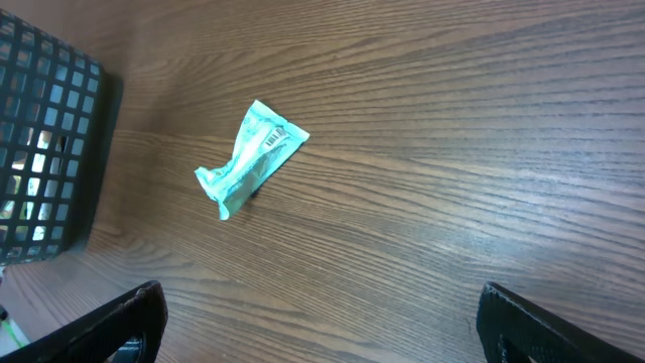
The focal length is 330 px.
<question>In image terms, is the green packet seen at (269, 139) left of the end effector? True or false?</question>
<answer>true</answer>
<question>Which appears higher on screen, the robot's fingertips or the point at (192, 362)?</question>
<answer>the robot's fingertips</answer>
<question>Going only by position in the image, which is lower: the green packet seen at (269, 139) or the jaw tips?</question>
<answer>the jaw tips</answer>
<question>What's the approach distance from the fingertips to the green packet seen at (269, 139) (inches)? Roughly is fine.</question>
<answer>10 inches</answer>
